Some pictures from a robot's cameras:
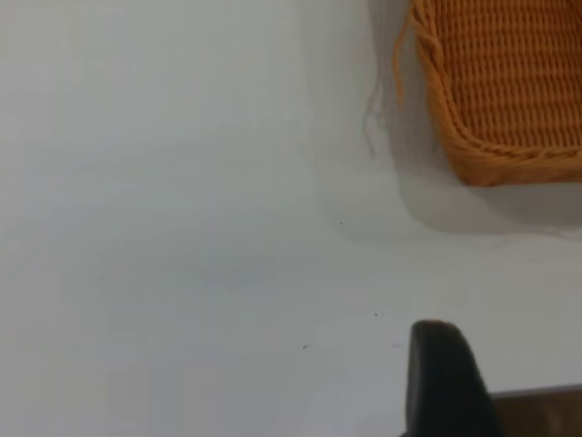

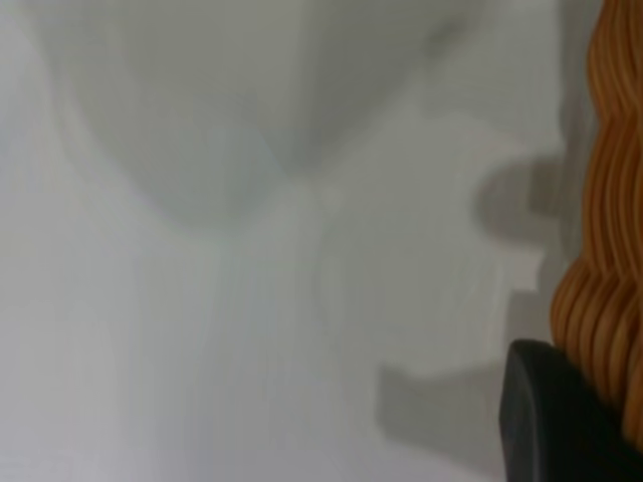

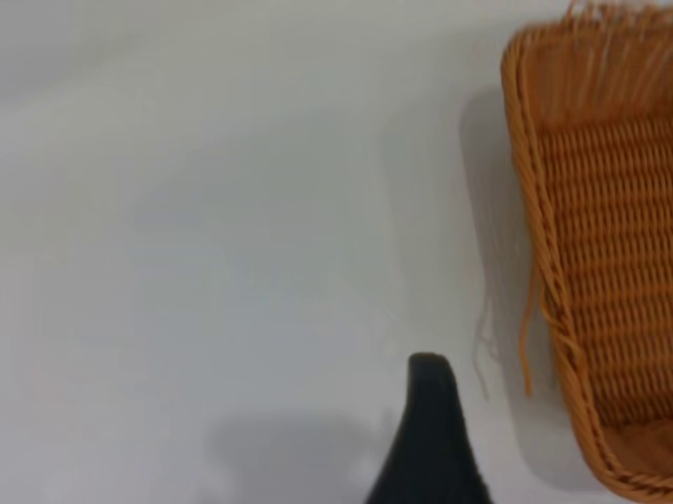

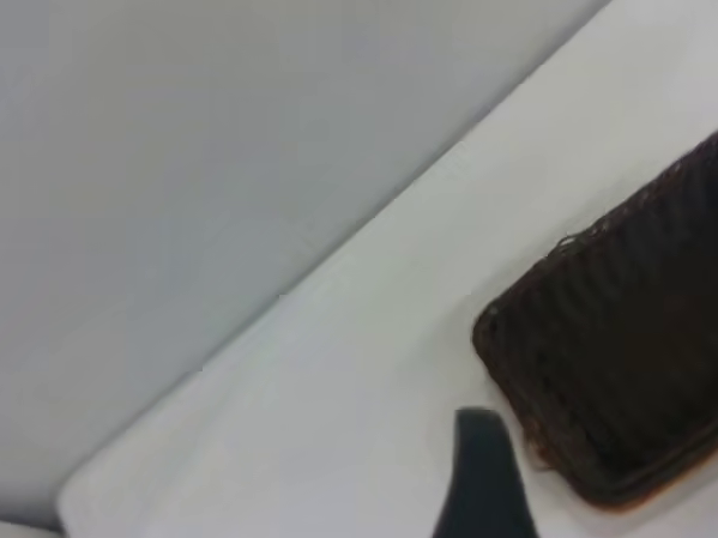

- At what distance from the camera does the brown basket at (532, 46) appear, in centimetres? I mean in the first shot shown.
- 59.8 cm.
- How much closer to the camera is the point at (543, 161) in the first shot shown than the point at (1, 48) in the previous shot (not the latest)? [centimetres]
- 8.9 cm.
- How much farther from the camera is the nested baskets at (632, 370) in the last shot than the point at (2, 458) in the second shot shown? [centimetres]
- 39.6 cm.
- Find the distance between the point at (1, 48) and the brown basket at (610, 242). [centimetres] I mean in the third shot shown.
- 51.1 cm.
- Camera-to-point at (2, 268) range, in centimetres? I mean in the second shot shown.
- 28.0 cm.
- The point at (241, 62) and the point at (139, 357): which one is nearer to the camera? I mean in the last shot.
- The point at (241, 62).
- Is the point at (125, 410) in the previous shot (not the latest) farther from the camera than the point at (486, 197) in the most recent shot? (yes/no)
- No.
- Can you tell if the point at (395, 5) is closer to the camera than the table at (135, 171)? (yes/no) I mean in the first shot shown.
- No.
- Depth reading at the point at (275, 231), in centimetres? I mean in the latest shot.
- 80.1 cm.
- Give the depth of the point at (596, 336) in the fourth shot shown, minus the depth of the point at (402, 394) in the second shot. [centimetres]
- 49.3 cm.
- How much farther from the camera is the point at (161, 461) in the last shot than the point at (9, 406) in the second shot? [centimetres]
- 55.0 cm.
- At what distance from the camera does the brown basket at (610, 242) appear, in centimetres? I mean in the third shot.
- 47.8 cm.
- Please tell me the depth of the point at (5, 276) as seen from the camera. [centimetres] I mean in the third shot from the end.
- 27.9 cm.
